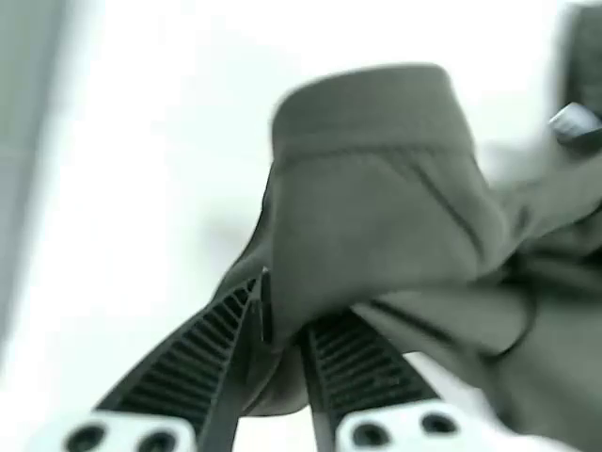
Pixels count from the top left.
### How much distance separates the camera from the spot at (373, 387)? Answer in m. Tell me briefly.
Somewhere near 0.086 meters.

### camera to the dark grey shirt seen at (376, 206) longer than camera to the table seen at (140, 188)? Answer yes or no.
No

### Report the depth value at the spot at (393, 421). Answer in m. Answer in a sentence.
The camera is 0.073 meters from the spot at (393, 421).

